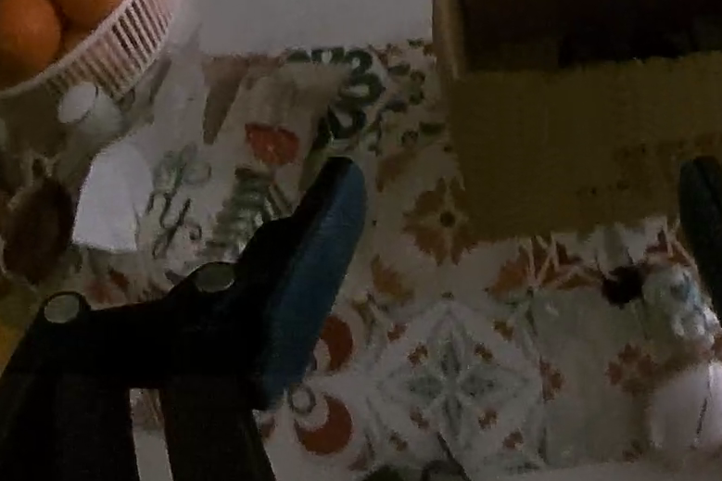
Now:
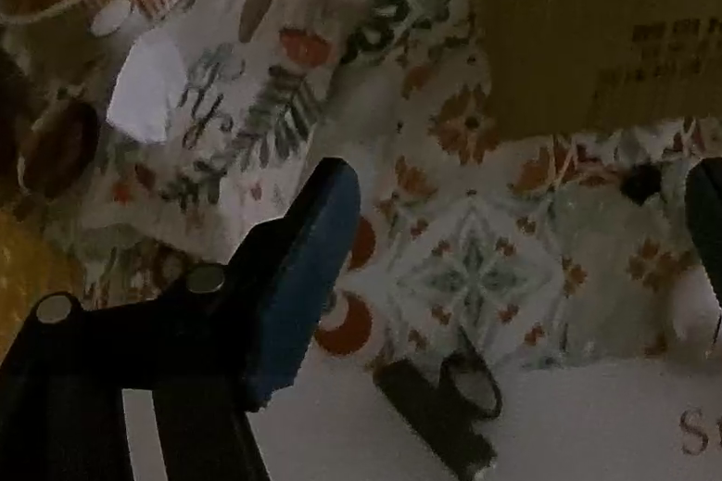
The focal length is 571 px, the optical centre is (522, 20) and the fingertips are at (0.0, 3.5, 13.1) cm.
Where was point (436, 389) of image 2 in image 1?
out of view
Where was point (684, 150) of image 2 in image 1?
[668, 250]
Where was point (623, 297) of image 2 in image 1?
[601, 402]
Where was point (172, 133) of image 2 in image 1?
[142, 242]
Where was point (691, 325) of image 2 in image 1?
[671, 425]
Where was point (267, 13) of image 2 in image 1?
[232, 108]
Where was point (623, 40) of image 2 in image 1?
[602, 159]
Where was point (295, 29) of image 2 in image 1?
[261, 124]
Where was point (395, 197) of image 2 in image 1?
[370, 299]
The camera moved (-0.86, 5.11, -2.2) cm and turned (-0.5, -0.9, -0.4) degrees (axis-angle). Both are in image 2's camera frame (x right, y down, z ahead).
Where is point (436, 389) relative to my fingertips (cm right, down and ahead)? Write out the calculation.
Same point in image 1: out of view, so can't triangulate
Estimated depth: about 21.5 cm
Right of the camera: about -3.8 cm
Down from the camera: about 16.6 cm
From the fingertips = (right, down, depth) - fingertips = (-3.8, 16.6, 21.5) - (0.0, 3.5, 13.1) = (-3.8, 13.1, 8.4) cm
Between the fingers? no
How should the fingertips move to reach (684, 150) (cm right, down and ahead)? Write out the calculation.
Same point in image 1: (668, 250)
Lens distortion: too large to triangulate
Estimated depth: about 32.0 cm
Right of the camera: about 9.5 cm
Down from the camera: about 7.7 cm
From the fingertips = (right, down, depth) - fingertips = (9.5, 7.7, 32.0) - (0.0, 3.5, 13.1) = (9.5, 4.2, 18.9) cm
Between the fingers? no
